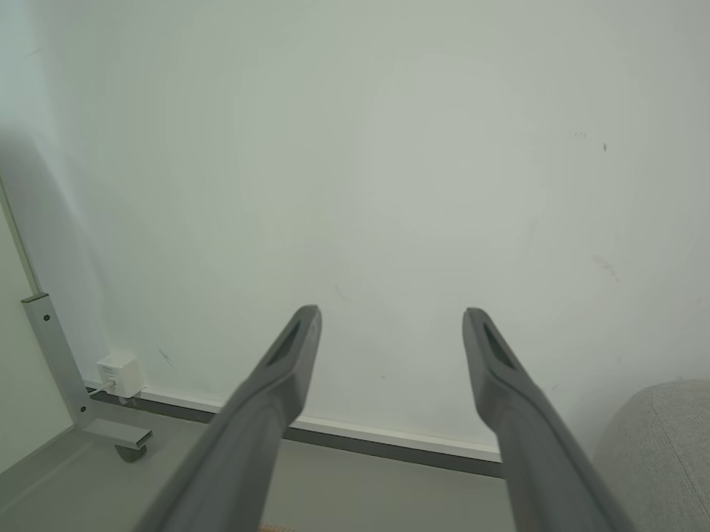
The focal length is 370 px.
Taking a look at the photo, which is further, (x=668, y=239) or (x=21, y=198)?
(x=21, y=198)

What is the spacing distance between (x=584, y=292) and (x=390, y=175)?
338 mm

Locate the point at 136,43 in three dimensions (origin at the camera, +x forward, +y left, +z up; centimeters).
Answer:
(66.6, 36.6, 37.5)

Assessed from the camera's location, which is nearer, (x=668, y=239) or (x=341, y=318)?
(x=668, y=239)

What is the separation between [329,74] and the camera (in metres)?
0.55

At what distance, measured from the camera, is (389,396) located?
0.68 m

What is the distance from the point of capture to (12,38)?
30.36 inches

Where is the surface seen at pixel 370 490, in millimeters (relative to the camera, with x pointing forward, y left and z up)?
(657, -28, -427)

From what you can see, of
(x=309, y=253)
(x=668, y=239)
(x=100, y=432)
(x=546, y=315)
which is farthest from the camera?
(x=100, y=432)

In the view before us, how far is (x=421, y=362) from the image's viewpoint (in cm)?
63.3

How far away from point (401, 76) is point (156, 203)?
1.717 ft

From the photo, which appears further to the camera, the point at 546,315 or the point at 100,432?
the point at 100,432

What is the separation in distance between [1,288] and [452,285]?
0.82m

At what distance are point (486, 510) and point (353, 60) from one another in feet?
2.49

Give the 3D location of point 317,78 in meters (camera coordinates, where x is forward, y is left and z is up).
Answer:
(0.562, 0.054, 0.275)

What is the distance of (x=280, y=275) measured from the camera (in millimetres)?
691

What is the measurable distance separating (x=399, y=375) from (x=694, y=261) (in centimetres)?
48.7

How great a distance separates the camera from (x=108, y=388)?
3.033 feet

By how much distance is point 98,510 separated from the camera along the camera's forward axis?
683 millimetres

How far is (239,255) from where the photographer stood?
71.1 centimetres

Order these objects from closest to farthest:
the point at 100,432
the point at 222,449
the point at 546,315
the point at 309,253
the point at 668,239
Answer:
the point at 222,449
the point at 668,239
the point at 546,315
the point at 309,253
the point at 100,432

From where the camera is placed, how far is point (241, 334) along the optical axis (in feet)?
2.54

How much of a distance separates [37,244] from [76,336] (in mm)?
244
